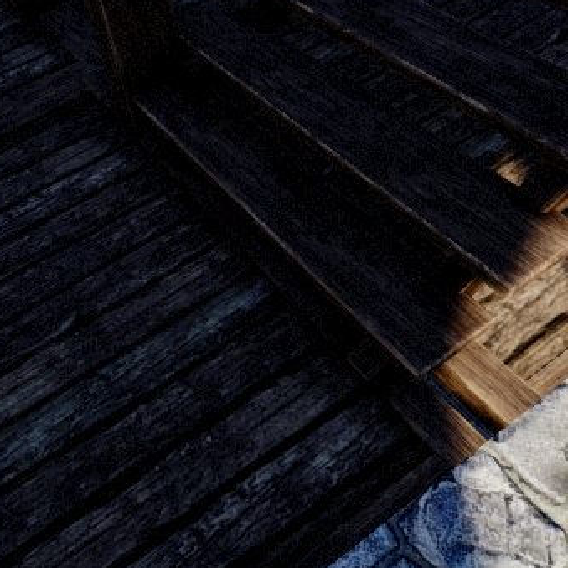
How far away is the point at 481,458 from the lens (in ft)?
6.23

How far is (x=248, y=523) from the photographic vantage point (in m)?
1.79

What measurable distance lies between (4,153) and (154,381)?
1752 millimetres

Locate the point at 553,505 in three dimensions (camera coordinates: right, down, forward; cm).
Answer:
(80, 68, 183)

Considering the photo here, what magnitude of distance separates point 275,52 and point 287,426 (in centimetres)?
162

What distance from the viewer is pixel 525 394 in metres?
2.04

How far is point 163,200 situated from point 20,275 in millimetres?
781

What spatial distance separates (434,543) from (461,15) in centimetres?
301

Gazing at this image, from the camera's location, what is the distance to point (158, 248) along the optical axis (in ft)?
8.01

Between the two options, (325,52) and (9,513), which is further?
(325,52)

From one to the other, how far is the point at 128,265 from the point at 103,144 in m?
0.89

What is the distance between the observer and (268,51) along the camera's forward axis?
2433 millimetres

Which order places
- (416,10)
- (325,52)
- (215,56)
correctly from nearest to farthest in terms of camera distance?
(416,10)
(215,56)
(325,52)

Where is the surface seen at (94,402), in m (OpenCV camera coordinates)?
(-0.75, 0.47, 2.01)

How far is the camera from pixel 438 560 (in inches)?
67.8

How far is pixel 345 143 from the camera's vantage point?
2076 millimetres

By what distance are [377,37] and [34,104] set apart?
207 cm

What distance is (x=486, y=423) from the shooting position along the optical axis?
2093mm

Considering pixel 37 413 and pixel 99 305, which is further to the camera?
pixel 99 305

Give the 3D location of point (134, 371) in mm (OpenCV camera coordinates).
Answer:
(-610, 350, 2088)

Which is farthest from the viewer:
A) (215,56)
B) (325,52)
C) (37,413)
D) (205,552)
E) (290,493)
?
(325,52)

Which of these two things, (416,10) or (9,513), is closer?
(9,513)

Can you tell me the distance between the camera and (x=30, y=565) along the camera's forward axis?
168cm
